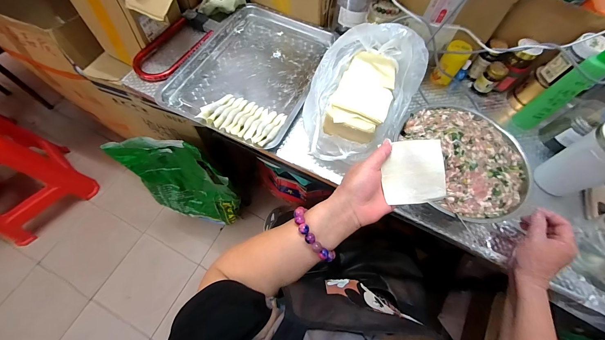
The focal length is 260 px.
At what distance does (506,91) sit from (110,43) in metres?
1.004

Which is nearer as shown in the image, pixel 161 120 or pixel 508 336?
pixel 508 336

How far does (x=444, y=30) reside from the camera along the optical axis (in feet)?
1.842

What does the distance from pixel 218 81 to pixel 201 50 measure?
94mm

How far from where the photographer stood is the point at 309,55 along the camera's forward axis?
646mm

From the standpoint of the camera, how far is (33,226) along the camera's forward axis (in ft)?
3.350

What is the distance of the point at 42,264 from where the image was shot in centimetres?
105.6

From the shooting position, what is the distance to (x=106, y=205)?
1198 millimetres

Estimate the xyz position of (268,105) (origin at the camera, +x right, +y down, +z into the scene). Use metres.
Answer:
(-0.075, -0.141, 0.563)

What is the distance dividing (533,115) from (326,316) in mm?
612

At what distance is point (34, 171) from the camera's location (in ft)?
3.117

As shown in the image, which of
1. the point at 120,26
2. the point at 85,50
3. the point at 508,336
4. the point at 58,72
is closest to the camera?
the point at 508,336

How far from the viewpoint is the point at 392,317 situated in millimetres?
296

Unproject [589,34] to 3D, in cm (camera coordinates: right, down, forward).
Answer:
(53.2, -25.2, 47.7)

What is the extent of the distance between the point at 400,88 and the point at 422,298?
0.464 metres

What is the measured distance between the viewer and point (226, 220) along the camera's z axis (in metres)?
1.019

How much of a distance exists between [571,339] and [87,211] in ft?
5.335

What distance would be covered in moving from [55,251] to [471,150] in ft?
5.025

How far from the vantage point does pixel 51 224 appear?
1.069 metres

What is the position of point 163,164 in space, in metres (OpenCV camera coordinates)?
(-0.423, -0.018, 0.784)

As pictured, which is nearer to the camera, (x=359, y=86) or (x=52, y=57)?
(x=359, y=86)

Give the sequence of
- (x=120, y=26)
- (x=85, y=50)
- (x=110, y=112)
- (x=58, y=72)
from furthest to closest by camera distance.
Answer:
(x=110, y=112)
(x=58, y=72)
(x=85, y=50)
(x=120, y=26)

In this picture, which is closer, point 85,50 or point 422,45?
point 422,45
